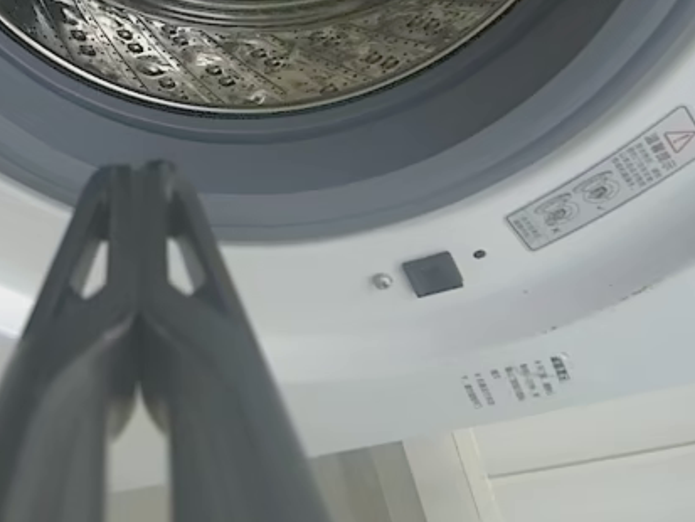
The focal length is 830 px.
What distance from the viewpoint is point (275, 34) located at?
700 mm

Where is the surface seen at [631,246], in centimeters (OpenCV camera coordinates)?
(11.6, -0.8, 38.9)

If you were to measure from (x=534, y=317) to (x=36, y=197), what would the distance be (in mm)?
233

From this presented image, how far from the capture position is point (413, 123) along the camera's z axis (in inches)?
14.96

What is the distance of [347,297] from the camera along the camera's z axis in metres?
0.415

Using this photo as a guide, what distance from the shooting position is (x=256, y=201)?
14.66 inches

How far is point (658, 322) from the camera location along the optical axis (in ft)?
1.323

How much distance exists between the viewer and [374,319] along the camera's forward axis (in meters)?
0.423

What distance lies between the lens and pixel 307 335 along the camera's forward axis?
16.87 inches

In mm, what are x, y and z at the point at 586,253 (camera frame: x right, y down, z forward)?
(101, -5, 398)

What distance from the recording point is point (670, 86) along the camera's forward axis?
340 millimetres

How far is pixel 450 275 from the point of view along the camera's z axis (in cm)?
40.7

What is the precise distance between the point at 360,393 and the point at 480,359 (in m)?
0.059

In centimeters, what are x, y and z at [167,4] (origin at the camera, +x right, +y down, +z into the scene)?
(-15.2, -22.0, 68.9)
